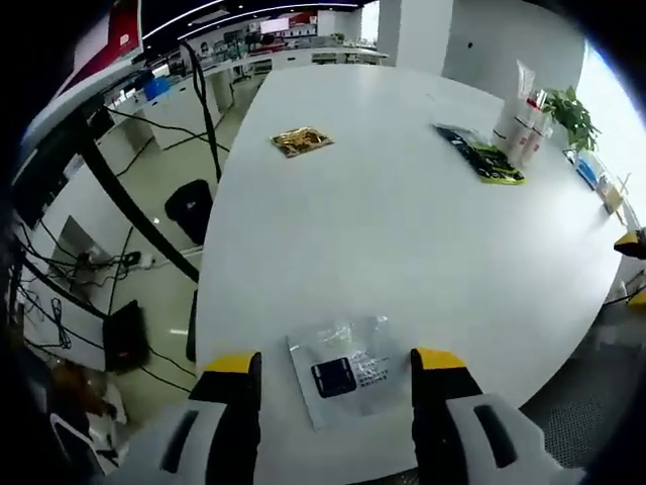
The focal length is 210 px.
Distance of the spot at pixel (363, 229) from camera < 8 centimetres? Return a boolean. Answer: False
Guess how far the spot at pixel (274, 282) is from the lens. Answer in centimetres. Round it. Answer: 13
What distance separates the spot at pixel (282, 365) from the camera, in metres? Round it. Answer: 0.10
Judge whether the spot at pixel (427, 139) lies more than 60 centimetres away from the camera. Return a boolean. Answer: False
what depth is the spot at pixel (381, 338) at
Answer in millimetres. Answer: 112
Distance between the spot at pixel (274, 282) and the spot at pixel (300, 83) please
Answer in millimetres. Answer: 521
